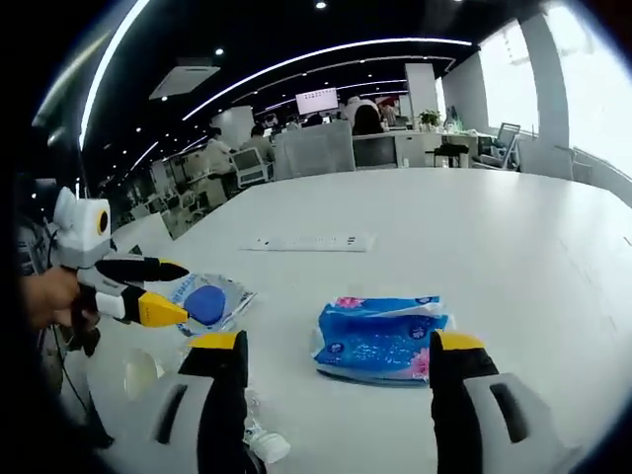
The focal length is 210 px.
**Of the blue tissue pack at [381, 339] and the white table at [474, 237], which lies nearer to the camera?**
the blue tissue pack

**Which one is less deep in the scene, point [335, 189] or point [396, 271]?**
point [396, 271]

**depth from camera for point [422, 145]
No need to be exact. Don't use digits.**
two hundred fifty-nine centimetres

